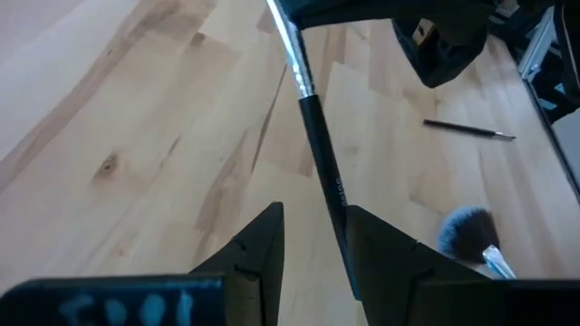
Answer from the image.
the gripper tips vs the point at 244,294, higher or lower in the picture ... higher
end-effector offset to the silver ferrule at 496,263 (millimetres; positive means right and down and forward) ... [148, 93, 90]
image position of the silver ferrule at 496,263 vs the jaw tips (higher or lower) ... lower
